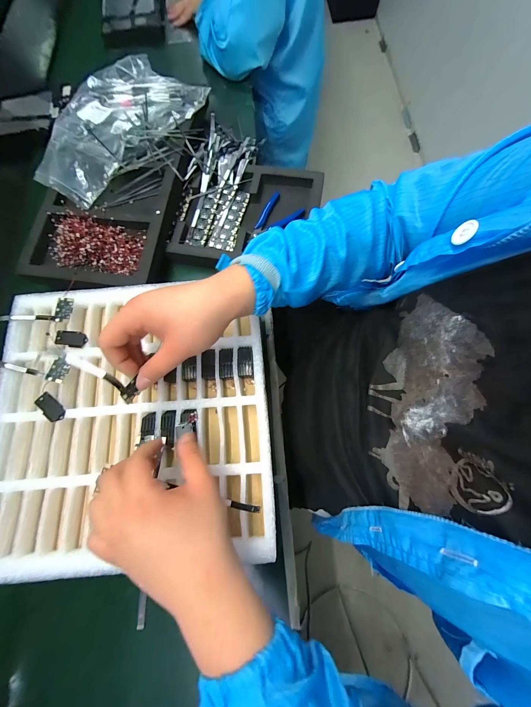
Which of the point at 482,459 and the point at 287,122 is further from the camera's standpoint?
the point at 287,122

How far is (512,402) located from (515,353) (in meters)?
0.03

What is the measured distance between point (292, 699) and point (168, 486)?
191mm

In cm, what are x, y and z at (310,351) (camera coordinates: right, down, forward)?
(8.9, -0.4, 52.0)

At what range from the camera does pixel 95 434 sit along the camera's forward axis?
0.32 meters

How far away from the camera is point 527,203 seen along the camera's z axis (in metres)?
0.18

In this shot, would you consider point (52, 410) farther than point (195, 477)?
Yes

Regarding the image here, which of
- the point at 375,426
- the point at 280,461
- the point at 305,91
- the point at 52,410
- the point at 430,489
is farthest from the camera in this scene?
the point at 305,91

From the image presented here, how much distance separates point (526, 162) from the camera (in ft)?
0.65

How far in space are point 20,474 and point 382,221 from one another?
0.52 meters

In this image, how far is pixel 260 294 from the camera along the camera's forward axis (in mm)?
264

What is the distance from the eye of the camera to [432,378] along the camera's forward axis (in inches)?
9.33

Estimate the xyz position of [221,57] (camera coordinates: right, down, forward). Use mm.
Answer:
(-97, -660, 578)

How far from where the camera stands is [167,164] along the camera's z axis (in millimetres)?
464

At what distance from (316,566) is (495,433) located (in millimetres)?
1107

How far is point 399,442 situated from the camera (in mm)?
252

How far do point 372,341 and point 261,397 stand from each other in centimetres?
15.3

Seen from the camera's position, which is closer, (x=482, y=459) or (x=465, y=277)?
(x=482, y=459)

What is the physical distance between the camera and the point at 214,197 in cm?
48.7

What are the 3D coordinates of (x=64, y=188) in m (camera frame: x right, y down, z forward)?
(-0.350, -0.289, 0.453)

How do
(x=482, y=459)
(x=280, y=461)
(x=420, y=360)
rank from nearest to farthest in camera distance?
1. (x=482, y=459)
2. (x=420, y=360)
3. (x=280, y=461)

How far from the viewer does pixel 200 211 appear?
48.5 cm

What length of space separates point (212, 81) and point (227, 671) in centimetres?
96.6
